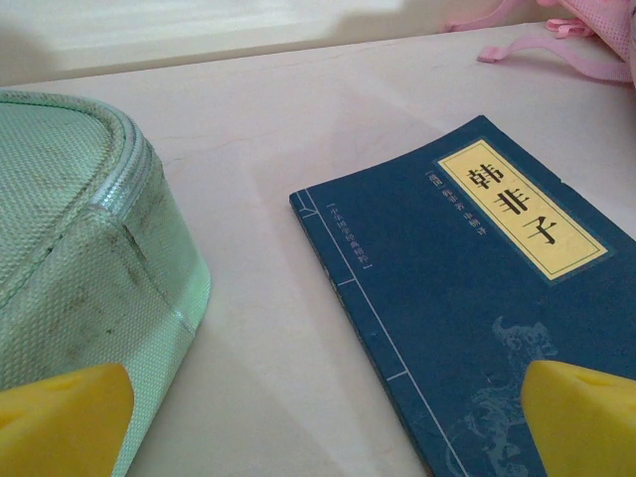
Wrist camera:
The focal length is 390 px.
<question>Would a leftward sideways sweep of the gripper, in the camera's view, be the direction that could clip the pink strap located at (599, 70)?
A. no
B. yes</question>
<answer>A.</answer>
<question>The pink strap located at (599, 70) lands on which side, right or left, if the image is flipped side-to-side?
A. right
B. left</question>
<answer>B.</answer>
